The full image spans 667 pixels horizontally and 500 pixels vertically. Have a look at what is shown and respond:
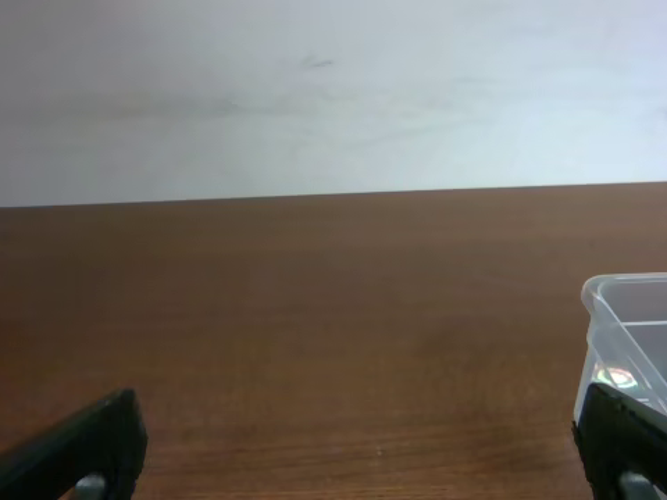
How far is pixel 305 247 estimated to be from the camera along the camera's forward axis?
19.86 inches

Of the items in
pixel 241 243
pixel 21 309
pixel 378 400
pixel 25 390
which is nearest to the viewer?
pixel 378 400

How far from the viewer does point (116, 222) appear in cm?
58.9

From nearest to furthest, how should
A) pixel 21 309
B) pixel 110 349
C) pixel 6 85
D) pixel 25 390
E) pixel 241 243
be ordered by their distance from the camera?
pixel 25 390
pixel 110 349
pixel 21 309
pixel 241 243
pixel 6 85

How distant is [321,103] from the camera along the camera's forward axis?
56.6 centimetres

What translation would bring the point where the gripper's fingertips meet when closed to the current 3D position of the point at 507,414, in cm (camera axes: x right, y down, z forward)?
(11.0, 7.5, 19.6)

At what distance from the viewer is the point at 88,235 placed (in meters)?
0.562

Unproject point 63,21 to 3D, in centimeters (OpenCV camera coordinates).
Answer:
(-30.5, -25.9, 53.1)

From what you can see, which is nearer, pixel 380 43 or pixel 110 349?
pixel 110 349

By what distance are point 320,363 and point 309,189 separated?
1.073 feet

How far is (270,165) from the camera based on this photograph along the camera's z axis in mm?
610

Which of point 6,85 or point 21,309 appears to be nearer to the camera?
point 21,309

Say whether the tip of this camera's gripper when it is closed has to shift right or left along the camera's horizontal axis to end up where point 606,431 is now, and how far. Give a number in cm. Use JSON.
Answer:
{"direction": "right", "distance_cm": 4.6}

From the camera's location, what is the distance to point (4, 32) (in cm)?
53.9

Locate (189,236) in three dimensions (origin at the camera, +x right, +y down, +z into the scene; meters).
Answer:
(-0.169, -0.016, 0.546)

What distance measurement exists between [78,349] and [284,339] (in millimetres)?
168

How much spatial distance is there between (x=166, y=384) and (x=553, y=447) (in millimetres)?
269

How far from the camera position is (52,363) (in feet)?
1.209

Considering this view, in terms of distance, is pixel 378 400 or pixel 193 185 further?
pixel 193 185

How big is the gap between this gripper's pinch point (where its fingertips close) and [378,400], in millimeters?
228

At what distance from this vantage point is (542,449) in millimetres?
266

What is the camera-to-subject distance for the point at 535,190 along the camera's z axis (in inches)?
23.54

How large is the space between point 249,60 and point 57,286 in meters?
0.324

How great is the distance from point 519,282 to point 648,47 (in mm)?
357

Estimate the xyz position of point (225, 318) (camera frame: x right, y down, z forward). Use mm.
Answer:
(-94, 60, 404)

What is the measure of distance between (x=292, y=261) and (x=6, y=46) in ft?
1.388

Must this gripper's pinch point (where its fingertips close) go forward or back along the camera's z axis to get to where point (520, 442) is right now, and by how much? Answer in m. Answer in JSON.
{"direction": "forward", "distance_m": 0.176}
